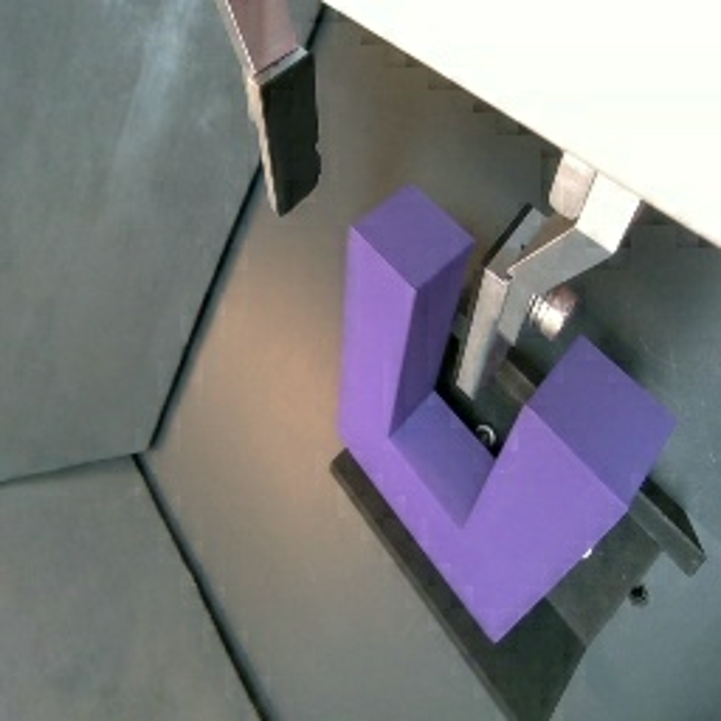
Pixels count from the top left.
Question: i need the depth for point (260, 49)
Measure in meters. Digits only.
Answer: 0.135

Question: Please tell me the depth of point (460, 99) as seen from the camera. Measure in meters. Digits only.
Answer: 0.222

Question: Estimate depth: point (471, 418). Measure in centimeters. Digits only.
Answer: 21.1

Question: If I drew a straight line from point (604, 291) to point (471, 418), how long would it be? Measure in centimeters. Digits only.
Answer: 7.1

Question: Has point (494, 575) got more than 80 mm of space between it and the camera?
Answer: yes

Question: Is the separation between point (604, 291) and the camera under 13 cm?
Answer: no

